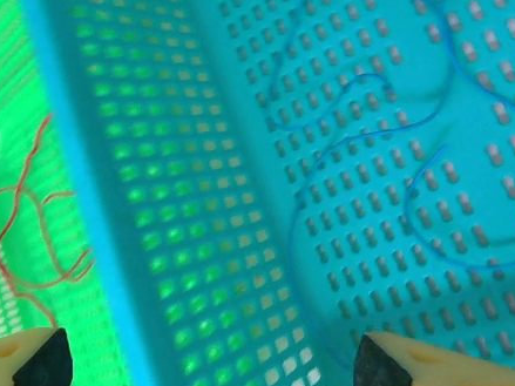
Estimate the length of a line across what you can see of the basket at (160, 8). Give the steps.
Real span: about 17.8 cm
Opposite edges: (85, 216), (490, 100)
Span in pixels = sqrt((490 - 85)^2 + (216 - 100)^2) = 421 px
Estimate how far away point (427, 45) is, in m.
0.21
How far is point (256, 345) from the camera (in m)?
0.21
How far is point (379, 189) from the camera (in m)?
0.22
